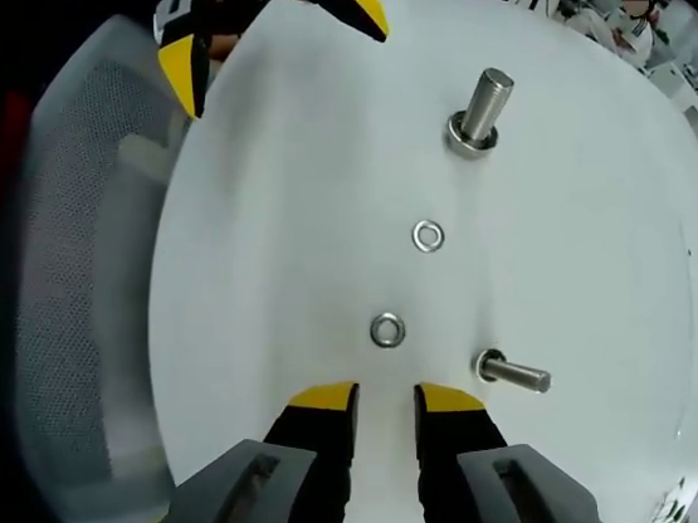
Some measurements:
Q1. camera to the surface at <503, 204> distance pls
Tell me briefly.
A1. 15.3 cm from the camera.

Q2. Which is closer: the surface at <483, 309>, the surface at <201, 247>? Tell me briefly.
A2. The surface at <483, 309> is nearer.

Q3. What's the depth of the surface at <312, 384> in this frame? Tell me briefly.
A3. 13.9 cm.

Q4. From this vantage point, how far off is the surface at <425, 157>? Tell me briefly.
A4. I'd estimate 16.4 cm.

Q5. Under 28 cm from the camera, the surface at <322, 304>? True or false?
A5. true

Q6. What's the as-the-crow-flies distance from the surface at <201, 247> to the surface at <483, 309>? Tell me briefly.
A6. roughly 18.6 cm

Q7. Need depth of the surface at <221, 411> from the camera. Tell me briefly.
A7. The camera is 13.9 cm from the surface at <221, 411>.

